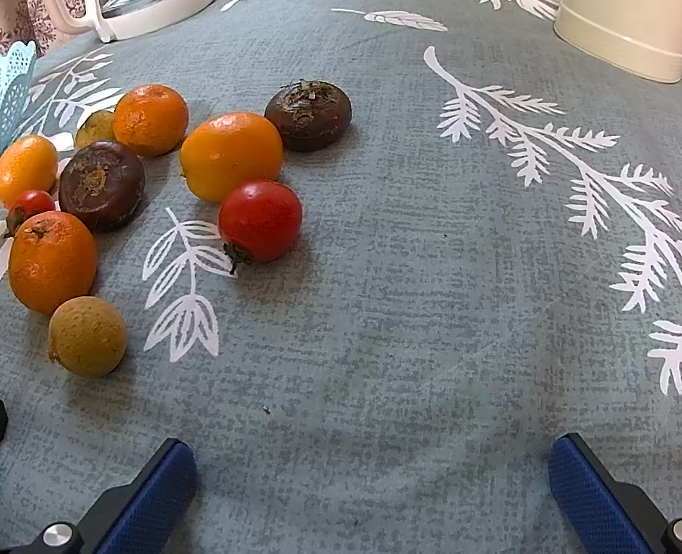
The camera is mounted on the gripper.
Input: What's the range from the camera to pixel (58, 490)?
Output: Maybe 10.1 centimetres.
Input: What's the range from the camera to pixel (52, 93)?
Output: Maybe 30.1 centimetres.
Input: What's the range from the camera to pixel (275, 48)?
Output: Maybe 27.6 centimetres.
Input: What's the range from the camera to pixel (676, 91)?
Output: Maybe 24.5 centimetres.
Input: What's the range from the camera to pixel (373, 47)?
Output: Maybe 26.2 centimetres.
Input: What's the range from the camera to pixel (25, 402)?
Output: Maybe 12.1 centimetres.
